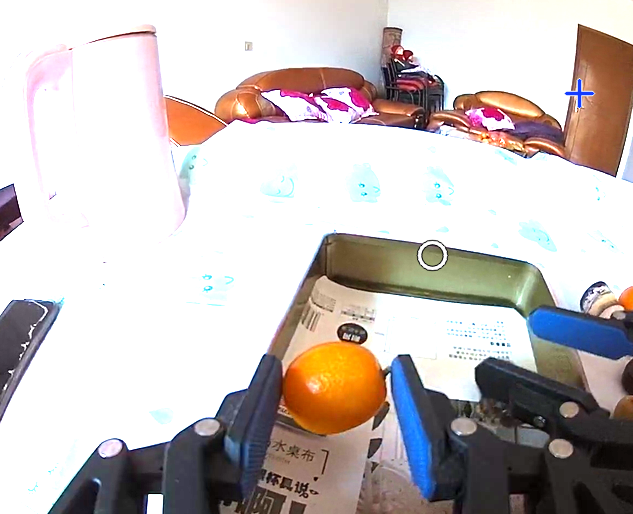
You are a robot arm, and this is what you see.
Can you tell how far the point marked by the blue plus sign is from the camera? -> Roughly 275.3 cm
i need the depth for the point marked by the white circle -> Roughly 21.0 cm
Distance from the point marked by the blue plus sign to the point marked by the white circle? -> Roughly 450.4 cm
